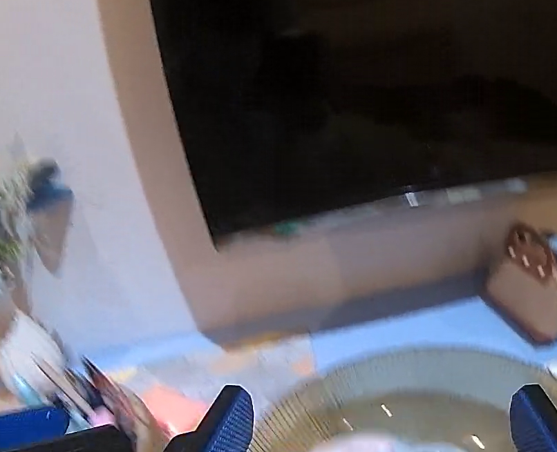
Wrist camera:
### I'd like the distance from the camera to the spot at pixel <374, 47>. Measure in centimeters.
about 29.5 centimetres

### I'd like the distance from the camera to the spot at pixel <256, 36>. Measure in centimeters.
about 29.6 centimetres

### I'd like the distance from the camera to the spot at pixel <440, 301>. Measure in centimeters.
about 46.5 centimetres

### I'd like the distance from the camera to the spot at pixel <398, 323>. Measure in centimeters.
about 45.2 centimetres

